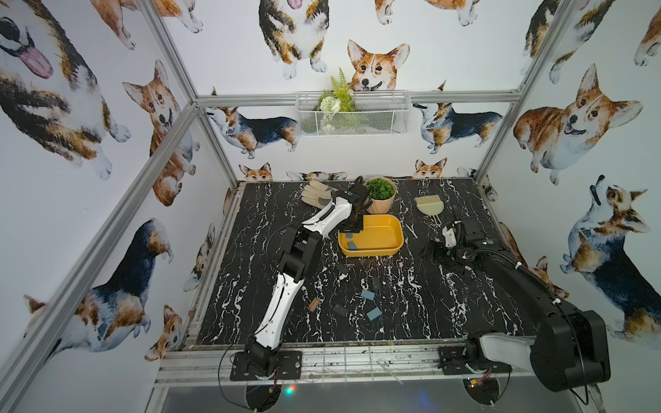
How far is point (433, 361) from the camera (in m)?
0.771
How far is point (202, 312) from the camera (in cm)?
87.7
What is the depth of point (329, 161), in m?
1.208
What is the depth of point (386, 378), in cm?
73.3
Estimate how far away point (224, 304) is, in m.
0.874
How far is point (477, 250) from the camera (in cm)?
61.1
